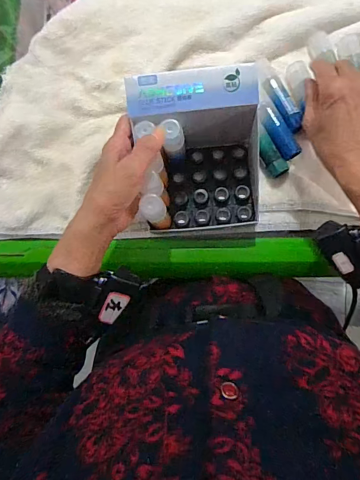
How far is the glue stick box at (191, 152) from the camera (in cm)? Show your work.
Endpoints: (194, 68), (194, 230)
Physical size ≈ 17.3 cm
Size in the image = 230 - 68 = 162 px
Focal length ≈ 360 px
Depth = focal length × physical size / size in the image = 360 × 17.3 / 162 = 38.4 cm
